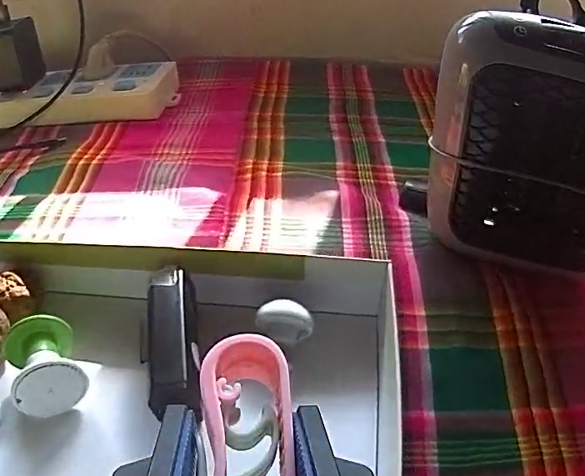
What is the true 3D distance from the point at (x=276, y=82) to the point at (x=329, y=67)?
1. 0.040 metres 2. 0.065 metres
2.
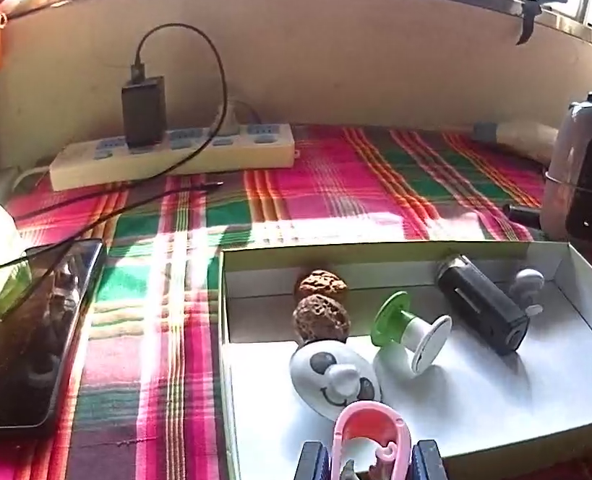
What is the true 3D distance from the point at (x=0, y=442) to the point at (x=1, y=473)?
0.019 metres.
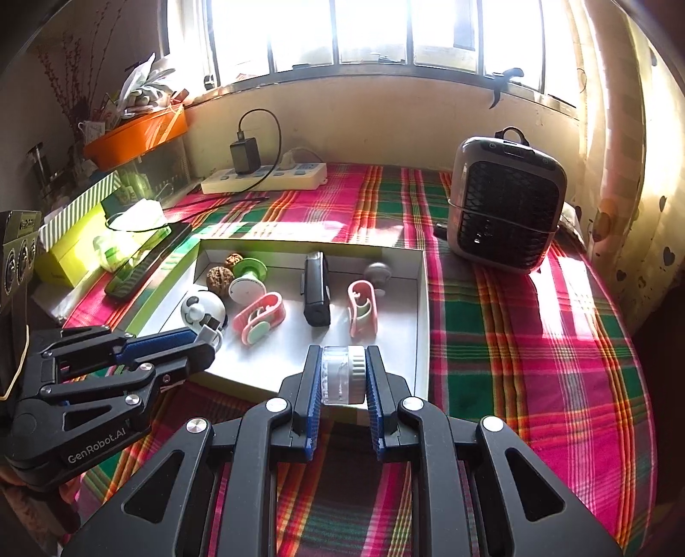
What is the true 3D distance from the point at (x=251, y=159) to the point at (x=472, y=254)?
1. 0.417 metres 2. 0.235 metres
1.
